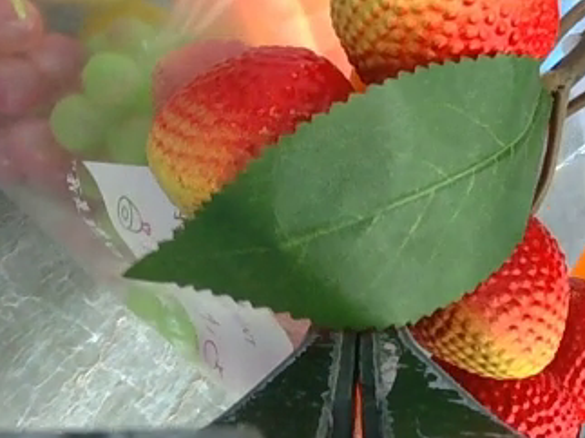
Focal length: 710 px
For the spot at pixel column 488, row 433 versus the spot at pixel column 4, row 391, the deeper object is the spot at pixel column 4, row 391.
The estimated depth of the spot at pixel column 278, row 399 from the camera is 8.9 cm.
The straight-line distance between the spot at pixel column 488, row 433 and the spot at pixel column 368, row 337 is 3.9 cm.
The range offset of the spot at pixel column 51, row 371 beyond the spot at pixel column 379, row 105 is 18.6 cm.
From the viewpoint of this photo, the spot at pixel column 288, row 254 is 10.7 cm away.
